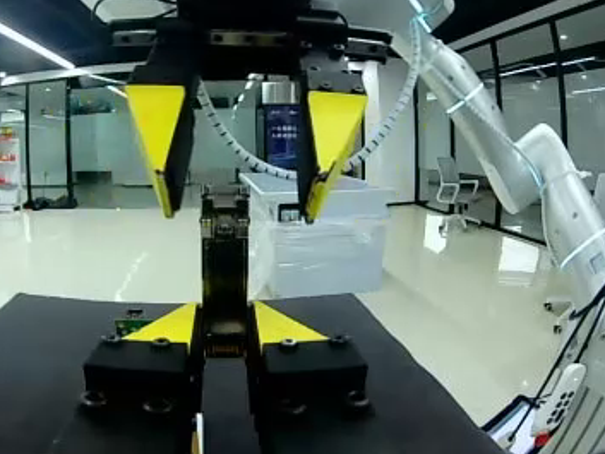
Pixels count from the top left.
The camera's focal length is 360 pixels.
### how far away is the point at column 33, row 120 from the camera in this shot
It's about 4537 mm away.

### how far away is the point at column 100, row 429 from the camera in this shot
It's about 60 mm away.

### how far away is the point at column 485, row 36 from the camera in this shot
It's about 3859 mm away.

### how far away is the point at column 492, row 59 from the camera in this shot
It's about 3843 mm away.

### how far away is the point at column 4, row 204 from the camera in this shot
It's about 4286 mm away.

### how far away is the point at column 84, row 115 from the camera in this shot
It's about 4837 mm away.

